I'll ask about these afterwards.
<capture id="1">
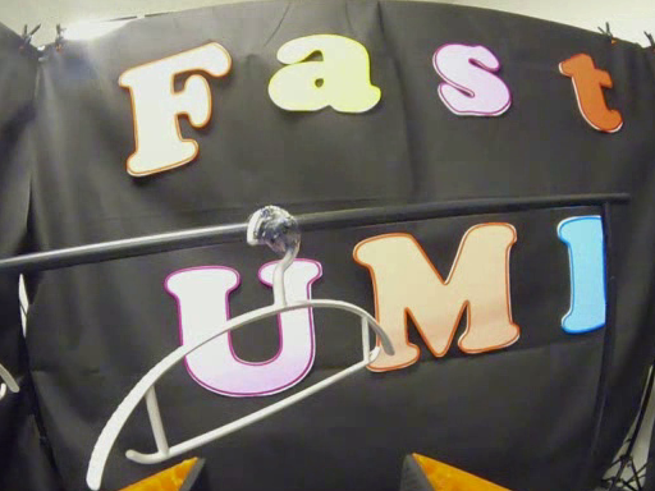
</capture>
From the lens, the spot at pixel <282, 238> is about 33 cm away.
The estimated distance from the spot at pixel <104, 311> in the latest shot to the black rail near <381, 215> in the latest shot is 65 cm.
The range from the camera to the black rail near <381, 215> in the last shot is 36 cm.
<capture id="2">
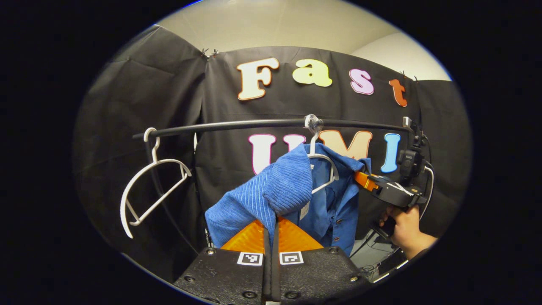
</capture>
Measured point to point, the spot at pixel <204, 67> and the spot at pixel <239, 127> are 80 cm apart.
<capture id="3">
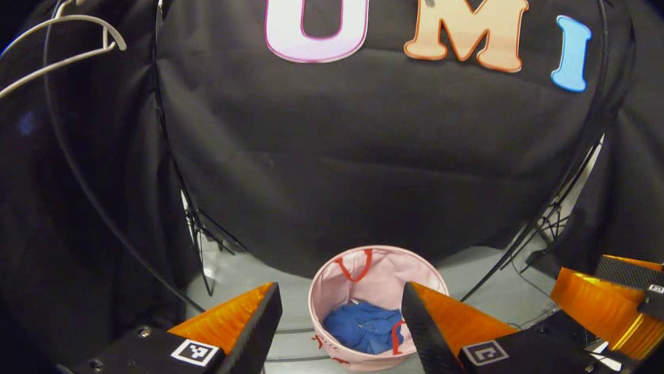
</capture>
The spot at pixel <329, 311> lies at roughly 79 cm from the camera.
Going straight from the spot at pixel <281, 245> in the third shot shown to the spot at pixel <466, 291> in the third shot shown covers 92 cm.
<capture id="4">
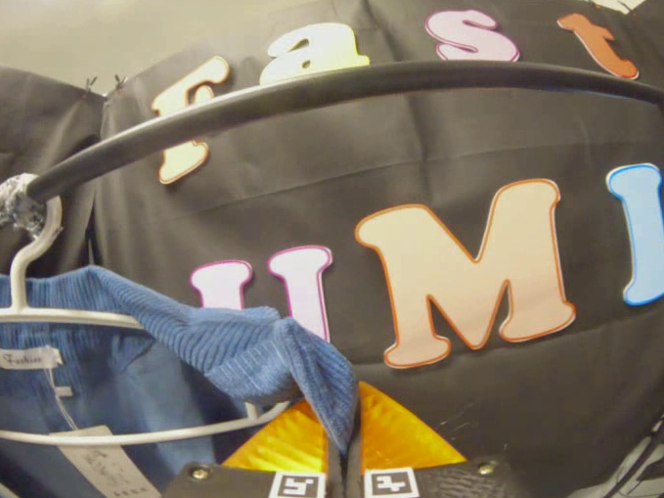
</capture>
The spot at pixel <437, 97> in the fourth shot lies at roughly 50 cm from the camera.
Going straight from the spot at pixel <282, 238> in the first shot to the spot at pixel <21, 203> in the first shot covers 70 cm.
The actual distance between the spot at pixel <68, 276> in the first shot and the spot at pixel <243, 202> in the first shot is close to 41 cm.
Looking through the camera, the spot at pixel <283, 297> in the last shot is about 56 cm away.
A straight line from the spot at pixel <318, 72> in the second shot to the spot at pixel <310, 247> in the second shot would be 83 cm long.
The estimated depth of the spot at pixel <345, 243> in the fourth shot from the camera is 53 cm.
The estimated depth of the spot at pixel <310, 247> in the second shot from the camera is 8 cm.
